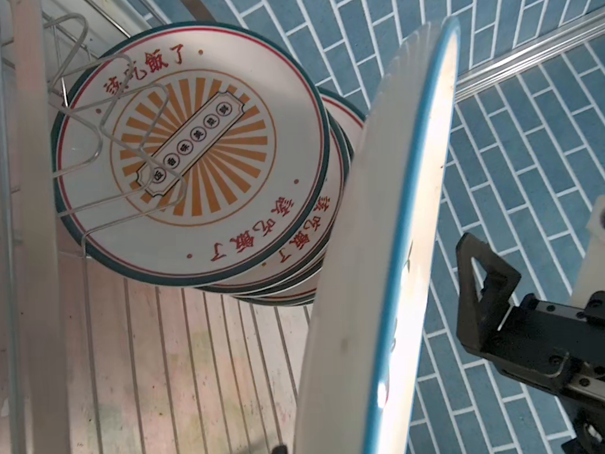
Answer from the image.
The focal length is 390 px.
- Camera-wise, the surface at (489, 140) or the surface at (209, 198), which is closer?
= surface at (209, 198)
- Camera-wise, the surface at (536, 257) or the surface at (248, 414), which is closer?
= surface at (248, 414)
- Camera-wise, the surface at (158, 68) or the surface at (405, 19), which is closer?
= surface at (158, 68)
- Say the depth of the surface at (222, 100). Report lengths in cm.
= 27.9
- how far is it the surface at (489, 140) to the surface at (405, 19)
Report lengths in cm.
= 28.3
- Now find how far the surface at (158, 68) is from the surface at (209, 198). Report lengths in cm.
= 10.3
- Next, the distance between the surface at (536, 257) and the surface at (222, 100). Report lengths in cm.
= 62.2
